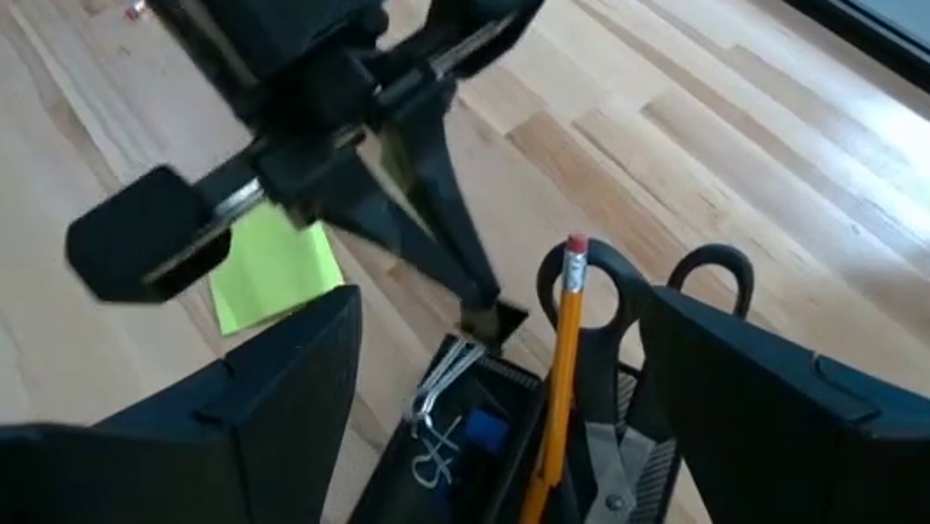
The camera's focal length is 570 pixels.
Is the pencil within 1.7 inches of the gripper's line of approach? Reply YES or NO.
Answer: NO
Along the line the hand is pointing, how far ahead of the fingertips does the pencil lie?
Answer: 2.8 inches
